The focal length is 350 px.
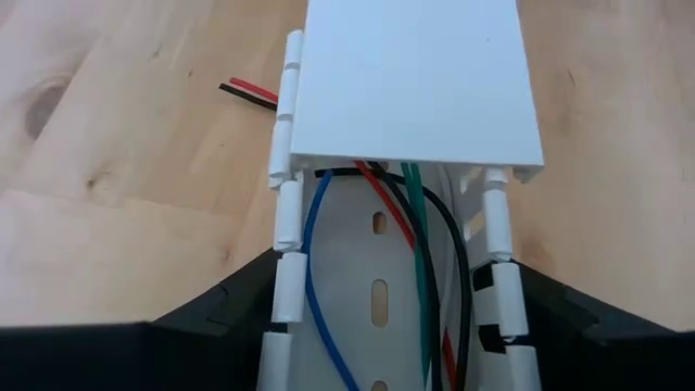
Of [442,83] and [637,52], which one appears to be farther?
[637,52]

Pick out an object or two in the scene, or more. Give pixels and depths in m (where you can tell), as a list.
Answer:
- cover (413,76): 0.083 m
- red-and-black wire (248,91)
- cables (418,250)

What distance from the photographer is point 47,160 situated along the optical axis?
128 millimetres

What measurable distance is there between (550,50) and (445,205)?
0.287 ft

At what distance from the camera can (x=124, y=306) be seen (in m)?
0.109

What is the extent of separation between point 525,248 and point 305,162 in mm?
75

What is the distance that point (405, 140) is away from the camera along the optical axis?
0.254 ft

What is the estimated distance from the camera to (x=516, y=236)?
0.111 m

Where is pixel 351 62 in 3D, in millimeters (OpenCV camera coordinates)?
(0, -33, 84)

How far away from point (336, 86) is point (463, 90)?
0.098ft

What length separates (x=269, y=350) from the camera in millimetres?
73

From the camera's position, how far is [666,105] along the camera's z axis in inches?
5.23

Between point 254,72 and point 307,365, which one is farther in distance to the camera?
point 254,72

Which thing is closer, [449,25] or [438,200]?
[449,25]

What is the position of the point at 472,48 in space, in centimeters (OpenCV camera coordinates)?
(3.0, -3.7, 8.6)

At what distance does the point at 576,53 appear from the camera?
0.143 metres

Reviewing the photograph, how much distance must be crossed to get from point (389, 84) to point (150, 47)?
124mm

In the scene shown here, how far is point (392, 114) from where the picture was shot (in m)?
0.080
